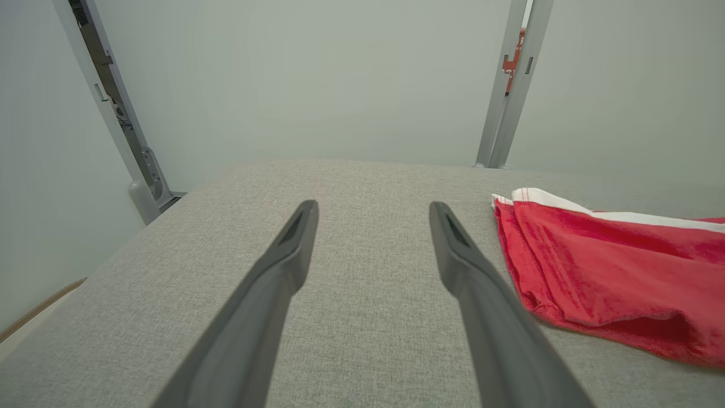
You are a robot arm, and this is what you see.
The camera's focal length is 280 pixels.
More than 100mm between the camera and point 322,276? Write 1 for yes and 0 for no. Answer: 1
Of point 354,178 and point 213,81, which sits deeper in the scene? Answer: Point 213,81
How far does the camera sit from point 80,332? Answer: ~208mm
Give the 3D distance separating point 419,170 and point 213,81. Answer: ~607mm
